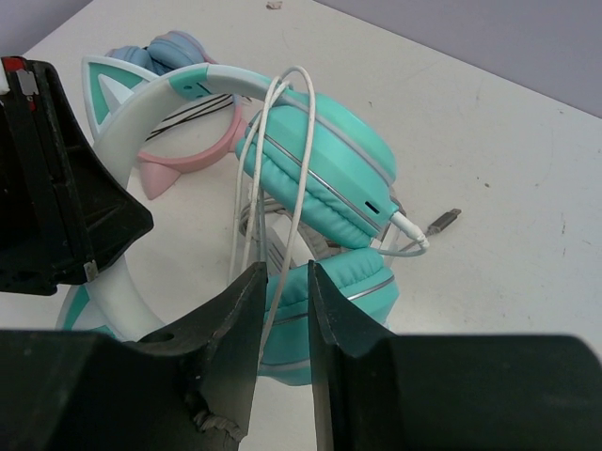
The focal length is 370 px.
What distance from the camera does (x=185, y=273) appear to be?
0.433 meters

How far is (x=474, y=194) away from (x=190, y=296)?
39.3cm

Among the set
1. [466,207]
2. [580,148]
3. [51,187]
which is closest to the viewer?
[51,187]

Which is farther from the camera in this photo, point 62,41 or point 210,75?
point 62,41

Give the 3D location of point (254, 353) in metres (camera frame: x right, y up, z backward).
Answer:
(-0.016, -0.042, -0.127)

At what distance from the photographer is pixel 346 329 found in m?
0.082

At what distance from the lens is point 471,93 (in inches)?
22.83

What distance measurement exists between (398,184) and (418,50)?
27.4cm

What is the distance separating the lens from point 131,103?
20.4 centimetres

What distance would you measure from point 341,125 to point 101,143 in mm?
136

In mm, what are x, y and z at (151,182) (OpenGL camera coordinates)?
(-189, 61, -464)

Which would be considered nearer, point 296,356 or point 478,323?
point 296,356

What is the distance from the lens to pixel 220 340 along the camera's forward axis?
7.6 centimetres

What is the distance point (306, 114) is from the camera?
6.96 inches

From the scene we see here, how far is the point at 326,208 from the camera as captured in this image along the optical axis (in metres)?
0.173

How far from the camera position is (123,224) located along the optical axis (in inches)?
8.64

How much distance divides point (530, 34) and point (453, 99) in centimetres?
13.2

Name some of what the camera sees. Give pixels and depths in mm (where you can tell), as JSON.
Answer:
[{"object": "thin whitish cable", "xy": [306, 162]}, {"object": "teal headphones", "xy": [320, 179], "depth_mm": 170}]
